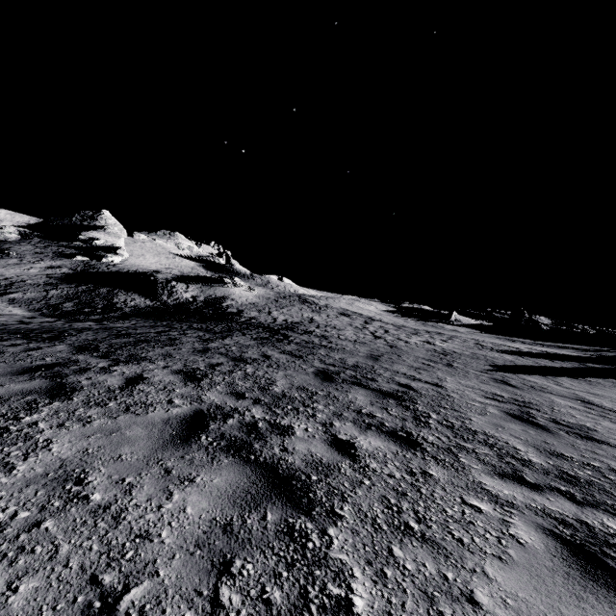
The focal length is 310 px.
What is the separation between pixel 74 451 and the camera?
3062mm

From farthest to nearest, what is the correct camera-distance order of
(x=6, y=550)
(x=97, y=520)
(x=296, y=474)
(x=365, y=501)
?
1. (x=296, y=474)
2. (x=365, y=501)
3. (x=97, y=520)
4. (x=6, y=550)

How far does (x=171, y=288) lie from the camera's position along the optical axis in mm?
34812

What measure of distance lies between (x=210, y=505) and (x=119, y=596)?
835 mm

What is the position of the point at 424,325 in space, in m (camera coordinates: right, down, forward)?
(16.71, 2.54, 44.00)

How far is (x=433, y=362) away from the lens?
11781 mm

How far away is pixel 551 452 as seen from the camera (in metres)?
4.38

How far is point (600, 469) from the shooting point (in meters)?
4.02

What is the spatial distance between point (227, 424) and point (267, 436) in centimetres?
61

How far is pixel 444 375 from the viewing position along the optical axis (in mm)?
9414

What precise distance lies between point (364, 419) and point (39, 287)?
36233 mm

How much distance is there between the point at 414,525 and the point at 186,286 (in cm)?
3810

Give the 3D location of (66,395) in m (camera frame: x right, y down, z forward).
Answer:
(-3.59, 1.30, 4.58)

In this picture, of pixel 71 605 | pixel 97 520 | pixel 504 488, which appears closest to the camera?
pixel 71 605

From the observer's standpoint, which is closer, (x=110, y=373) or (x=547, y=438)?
(x=547, y=438)

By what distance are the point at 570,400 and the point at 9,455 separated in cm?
1100

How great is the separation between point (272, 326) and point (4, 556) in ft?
58.2

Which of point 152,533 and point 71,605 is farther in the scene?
point 152,533

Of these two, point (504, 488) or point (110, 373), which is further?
point (110, 373)

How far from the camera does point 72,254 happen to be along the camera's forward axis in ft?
167

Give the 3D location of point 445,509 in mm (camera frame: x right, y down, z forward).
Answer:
(1210, 1779, 2717)

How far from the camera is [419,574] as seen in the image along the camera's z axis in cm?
198

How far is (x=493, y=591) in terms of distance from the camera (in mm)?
1902
